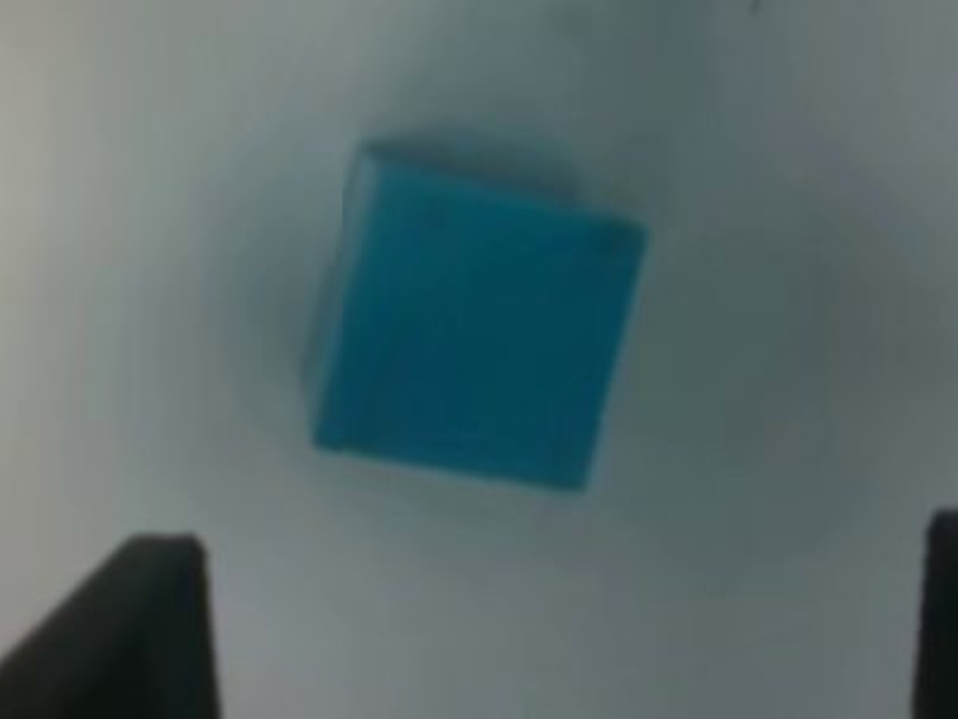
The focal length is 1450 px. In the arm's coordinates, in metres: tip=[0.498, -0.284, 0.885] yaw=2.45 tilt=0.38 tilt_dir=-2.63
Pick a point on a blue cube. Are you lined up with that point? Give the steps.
Blue cube: at (477, 317)
Where the gripper would land: (418, 429)
Gap right in the picture ≈ 0.008 m
Gap up in the picture ≈ 0.016 m
Picture right, in the arm's axes = (cos(yaw), sin(yaw)) = (cos(2.45), sin(2.45)) = (-0.770, 0.638)
Picture up, in the arm's axes = (-sin(yaw), cos(yaw)) = (-0.638, -0.770)
Move = gap right × picture right + gap up × picture up = 0.008 × (-0.770, 0.638) + 0.016 × (-0.638, -0.770) = (-0.016, -0.007) m
New position = tip + move = (0.498, -0.284) + (-0.016, -0.007) = (0.482, -0.291) m
Length of the move = √((-0.016)² + (-0.007)²) = 0.017 m
Lined up (within 0.02 m)? 0.017 < 0.02, so yes
